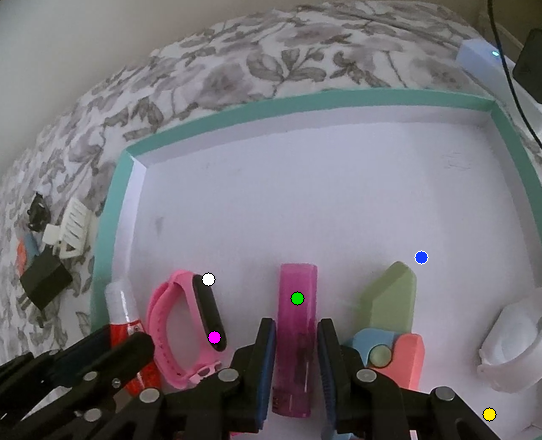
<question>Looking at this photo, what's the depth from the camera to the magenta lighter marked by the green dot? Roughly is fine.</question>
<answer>5 inches</answer>
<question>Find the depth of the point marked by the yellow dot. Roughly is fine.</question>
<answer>3 inches</answer>
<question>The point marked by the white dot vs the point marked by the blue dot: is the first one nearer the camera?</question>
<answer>no</answer>
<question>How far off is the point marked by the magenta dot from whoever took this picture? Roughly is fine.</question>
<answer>5 inches</answer>
